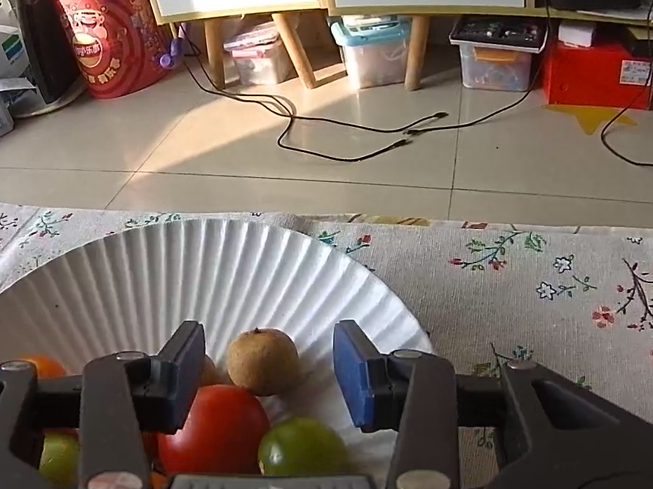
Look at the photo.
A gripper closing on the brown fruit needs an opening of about 25 millimetres.
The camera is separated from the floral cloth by 183 millimetres.
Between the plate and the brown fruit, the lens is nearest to the brown fruit.
